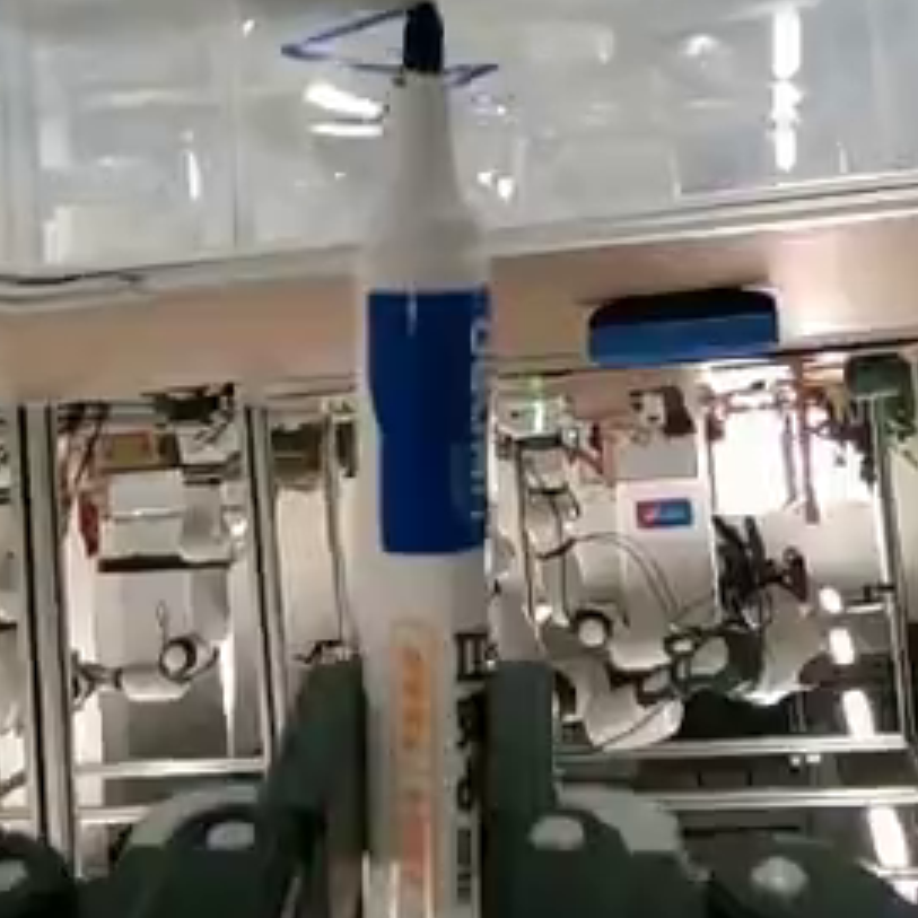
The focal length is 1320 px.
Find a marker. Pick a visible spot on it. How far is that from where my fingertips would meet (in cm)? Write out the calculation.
Where the fingertips would meet: at (434, 726), depth ≈ 15.6 cm
Marker: at (425, 272), depth ≈ 13.5 cm
Forward = object depth − fingertip depth = 13.5 − 15.6 = -2.1 cm
Right of the fingertips ≈ 0.0 cm
Down from the fingertips ≈ -5.3 cm
Total distance = √(forward² + right² + down²) = √((-2.1)² + 0.0² + (-5.3)²) = 5.7 cm
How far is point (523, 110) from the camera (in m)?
0.203
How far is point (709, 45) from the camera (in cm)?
17.4
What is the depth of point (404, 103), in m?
0.136
